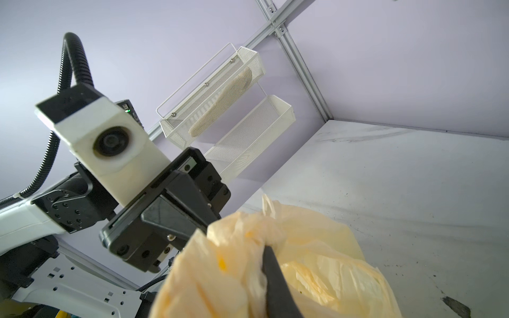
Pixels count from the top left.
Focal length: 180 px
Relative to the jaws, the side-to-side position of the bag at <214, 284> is 1.2 centimetres left.
